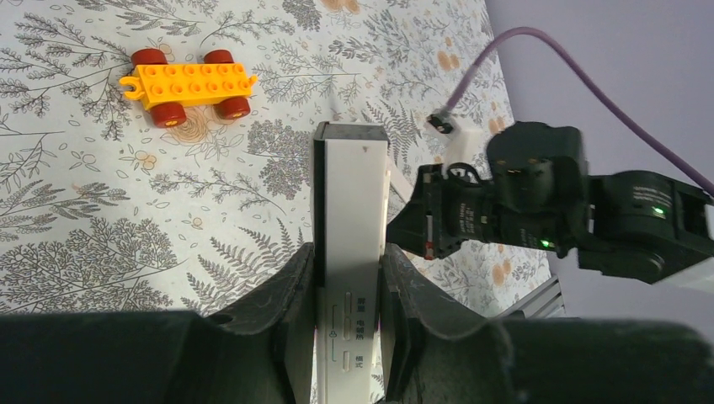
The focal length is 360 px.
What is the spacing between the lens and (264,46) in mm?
410

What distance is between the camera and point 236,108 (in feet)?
1.14

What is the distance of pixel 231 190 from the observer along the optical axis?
35.3 cm

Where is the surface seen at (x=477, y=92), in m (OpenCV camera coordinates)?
(0.243, -0.232, 0.736)

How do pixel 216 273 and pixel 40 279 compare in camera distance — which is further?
pixel 216 273

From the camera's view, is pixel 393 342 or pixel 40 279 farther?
pixel 40 279

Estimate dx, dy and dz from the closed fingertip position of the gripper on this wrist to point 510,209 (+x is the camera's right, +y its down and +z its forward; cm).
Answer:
(14.1, -1.6, 18.0)

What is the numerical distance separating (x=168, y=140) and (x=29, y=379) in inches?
13.13

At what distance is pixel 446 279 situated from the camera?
55.6cm

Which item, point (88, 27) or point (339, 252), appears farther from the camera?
point (88, 27)

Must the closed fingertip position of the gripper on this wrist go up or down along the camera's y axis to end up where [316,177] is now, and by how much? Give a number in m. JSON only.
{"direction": "up", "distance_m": 0.027}

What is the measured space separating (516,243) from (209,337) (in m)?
0.34

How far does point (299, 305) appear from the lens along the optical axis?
0.09 meters

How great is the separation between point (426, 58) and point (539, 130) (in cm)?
40.2

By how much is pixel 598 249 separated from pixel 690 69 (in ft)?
1.92

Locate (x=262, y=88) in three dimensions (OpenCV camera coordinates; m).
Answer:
(-0.106, -0.129, 0.397)

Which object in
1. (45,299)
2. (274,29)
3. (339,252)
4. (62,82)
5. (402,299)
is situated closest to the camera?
(402,299)

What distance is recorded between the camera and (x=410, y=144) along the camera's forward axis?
0.55 metres

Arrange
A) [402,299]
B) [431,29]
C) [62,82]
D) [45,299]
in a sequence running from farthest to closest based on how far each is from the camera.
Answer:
[431,29] → [62,82] → [45,299] → [402,299]

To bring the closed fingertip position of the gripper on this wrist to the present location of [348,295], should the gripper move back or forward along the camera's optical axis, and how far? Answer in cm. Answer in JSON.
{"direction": "back", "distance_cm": 2.6}

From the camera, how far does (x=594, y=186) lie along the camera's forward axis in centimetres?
30.8

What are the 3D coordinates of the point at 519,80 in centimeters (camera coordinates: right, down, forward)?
(37.5, -29.2, 83.6)

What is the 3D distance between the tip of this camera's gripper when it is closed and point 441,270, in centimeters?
42.9

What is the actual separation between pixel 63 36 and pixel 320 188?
12.21 inches

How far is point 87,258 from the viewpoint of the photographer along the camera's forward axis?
0.27 meters

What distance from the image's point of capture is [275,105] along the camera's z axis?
40.5cm

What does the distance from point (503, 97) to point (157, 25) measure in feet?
2.33
